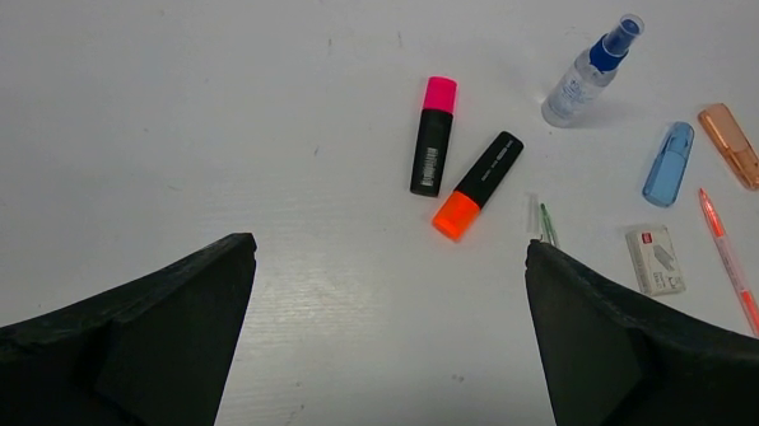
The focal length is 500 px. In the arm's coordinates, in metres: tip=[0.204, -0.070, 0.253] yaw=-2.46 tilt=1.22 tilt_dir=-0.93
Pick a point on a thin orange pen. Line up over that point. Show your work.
Thin orange pen: pixel (722, 244)
Spot straight below the gripper: (362, 320)
Offset right in the image ≈ 0.304 m
Offset up in the image ≈ 0.068 m
Image right, in the arm's axes = (cos(yaw), sin(yaw)) = (cos(-2.46), sin(-2.46)) = (-0.777, -0.630)
Image up, in the arm's axes = (-sin(yaw), cos(yaw)) = (0.630, -0.777)
Move = offset right × image right + offset up × image up = 0.304 × (-0.777, -0.630) + 0.068 × (0.630, -0.777) = (-0.193, -0.244) m
Target = tip + move = (0.204, -0.070) + (-0.193, -0.244) = (0.011, -0.314) m
Length of the move = √((-0.193)² + (-0.244)²) = 0.311 m
Lined up before moving (within 0.02 m)? 0.311 ≥ 0.02, so no
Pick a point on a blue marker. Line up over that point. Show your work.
Blue marker: pixel (664, 182)
Spot straight below the gripper: (362, 320)
Offset right in the image ≈ 0.251 m
Offset up in the image ≈ 0.118 m
Image right, in the arm's axes = (cos(yaw), sin(yaw)) = (cos(-2.46), sin(-2.46)) = (-0.777, -0.630)
Image up, in the arm's axes = (-sin(yaw), cos(yaw)) = (0.630, -0.777)
Move = offset right × image right + offset up × image up = 0.251 × (-0.777, -0.630) + 0.118 × (0.630, -0.777) = (-0.121, -0.250) m
Target = tip + move = (0.204, -0.070) + (-0.121, -0.250) = (0.083, -0.320) m
Length of the move = √((-0.121)² + (-0.250)²) = 0.278 m
Lined up before moving (within 0.02 m)? 0.278 ≥ 0.02, so no
